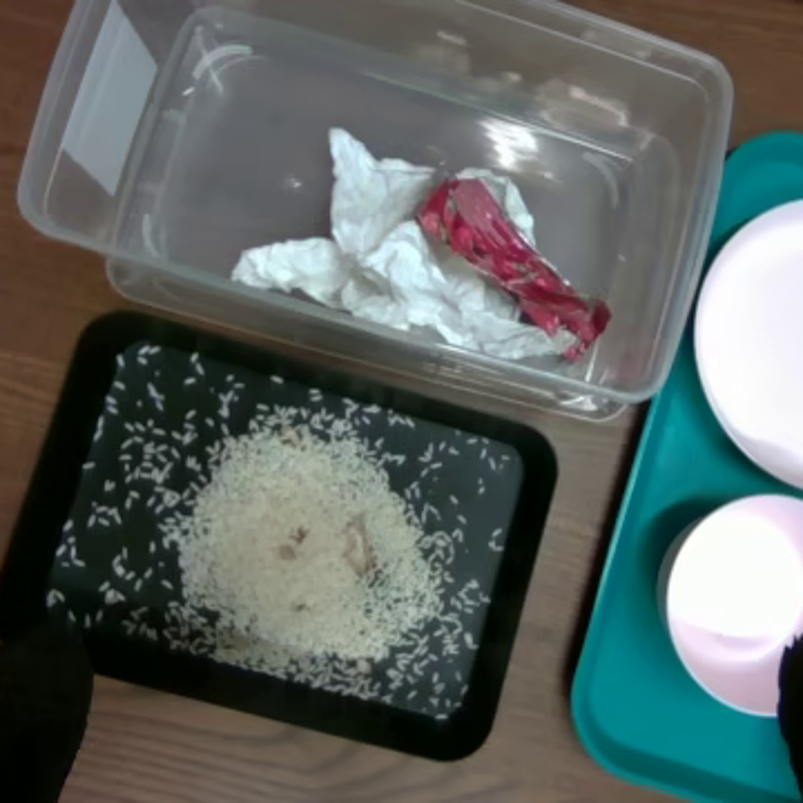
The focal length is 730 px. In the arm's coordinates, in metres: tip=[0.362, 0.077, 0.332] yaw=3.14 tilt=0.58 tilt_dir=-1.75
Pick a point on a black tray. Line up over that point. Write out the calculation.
Black tray: at (157, 389)
Spot straight below the gripper: (372, 523)
Gap right in the picture ≈ -0.126 m
Gap up in the picture ≈ 0.077 m
Picture right, in the arm's axes = (cos(yaw), sin(yaw)) = (cos(3.14), sin(3.14)) = (-1.000, 0.002)
Picture up, in the arm's axes = (-sin(yaw), cos(yaw)) = (-0.002, -1.000)
Move = gap right × picture right + gap up × picture up = -0.126 × (-1.000, 0.002) + 0.077 × (-0.002, -1.000) = (0.126, -0.077) m
New position = tip + move = (0.362, 0.077) + (0.126, -0.077) = (0.488, 0.000) m
Distance to move = √(0.126² + (-0.077)²) = 0.148 m
Already lined up (within 0.02 m)? 0.148 ≥ 0.02, so no
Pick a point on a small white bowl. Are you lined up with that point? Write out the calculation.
Small white bowl: at (766, 581)
Spot straight below the gripper: (372, 523)
Gap right in the picture ≈ 0.242 m
Gap up in the picture ≈ -0.035 m
Picture right, in the arm's axes = (cos(yaw), sin(yaw)) = (cos(3.14), sin(3.14)) = (-1.000, 0.002)
Picture up, in the arm's axes = (-sin(yaw), cos(yaw)) = (-0.002, -1.000)
Move = gap right × picture right + gap up × picture up = 0.242 × (-1.000, 0.002) + (-0.035) × (-0.002, -1.000) = (-0.242, 0.035) m
New position = tip + move = (0.362, 0.077) + (-0.242, 0.035) = (0.120, 0.112) m
Distance to move = √((-0.242)² + 0.035²) = 0.245 m
Lined up (within 0.02 m)? 0.245 ≥ 0.02, so no
